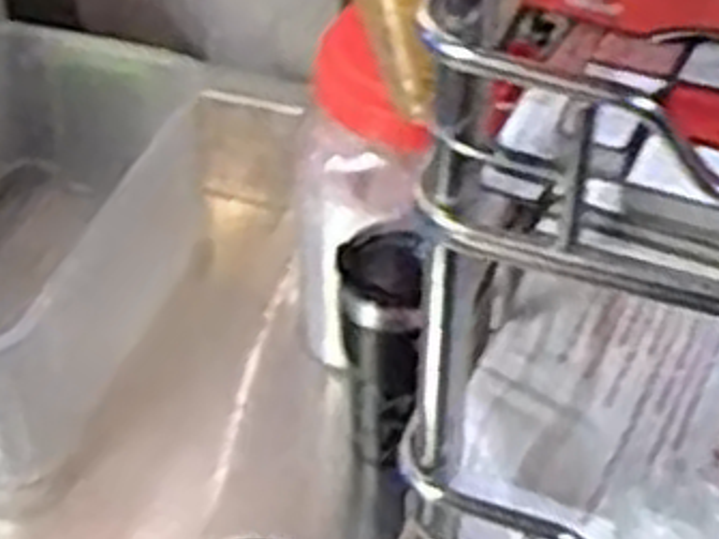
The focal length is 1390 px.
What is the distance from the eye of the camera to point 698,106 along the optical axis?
1.944 feet

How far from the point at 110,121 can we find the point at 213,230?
152 millimetres

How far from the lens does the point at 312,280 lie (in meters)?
0.94

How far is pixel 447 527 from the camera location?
28.00 inches

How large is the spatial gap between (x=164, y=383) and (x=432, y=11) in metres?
0.58

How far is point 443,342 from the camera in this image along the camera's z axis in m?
0.63

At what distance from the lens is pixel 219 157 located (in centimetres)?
115.3

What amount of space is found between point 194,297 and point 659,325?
37.5cm

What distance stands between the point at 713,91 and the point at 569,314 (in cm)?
29.3

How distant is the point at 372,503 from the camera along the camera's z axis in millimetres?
964

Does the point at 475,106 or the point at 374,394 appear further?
the point at 374,394

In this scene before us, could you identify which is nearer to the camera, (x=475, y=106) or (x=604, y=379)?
(x=475, y=106)

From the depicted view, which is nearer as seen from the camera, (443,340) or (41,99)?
(443,340)

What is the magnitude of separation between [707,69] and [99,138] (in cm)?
68.6

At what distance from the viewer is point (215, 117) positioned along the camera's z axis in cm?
114.3

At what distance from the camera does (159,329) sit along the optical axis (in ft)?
3.46

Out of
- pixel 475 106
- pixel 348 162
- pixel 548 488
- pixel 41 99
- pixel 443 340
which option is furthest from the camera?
pixel 41 99

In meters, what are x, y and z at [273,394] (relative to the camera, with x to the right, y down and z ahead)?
(-0.061, 0.088, 0.985)

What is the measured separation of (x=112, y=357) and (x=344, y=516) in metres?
0.21

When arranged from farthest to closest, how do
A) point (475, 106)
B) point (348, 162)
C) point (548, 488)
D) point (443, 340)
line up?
point (348, 162), point (548, 488), point (443, 340), point (475, 106)

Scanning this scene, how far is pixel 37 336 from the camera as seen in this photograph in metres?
0.99

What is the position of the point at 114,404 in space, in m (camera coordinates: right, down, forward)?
(-0.180, 0.099, 1.024)

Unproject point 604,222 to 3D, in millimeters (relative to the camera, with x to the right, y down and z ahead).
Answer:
(97, -19, 547)
